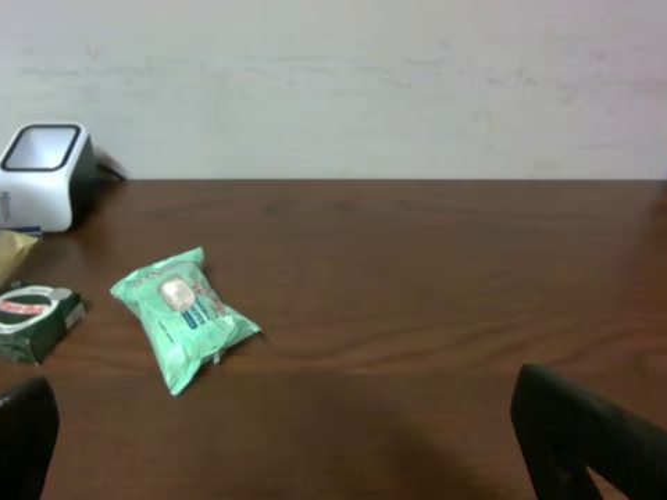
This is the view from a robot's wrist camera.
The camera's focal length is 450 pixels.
Someone told to hand over the left one of the small dark green packet at [22, 321] and the mint-green packet at [192, 325], as seen in this photo, gives the small dark green packet at [22, 321]. Was that wrong?
A) no
B) yes
=> A
If the mint-green packet at [192, 325] and the small dark green packet at [22, 321] swapped places, would the mint-green packet at [192, 325] end up farther right in the picture?
A) no
B) yes
=> A
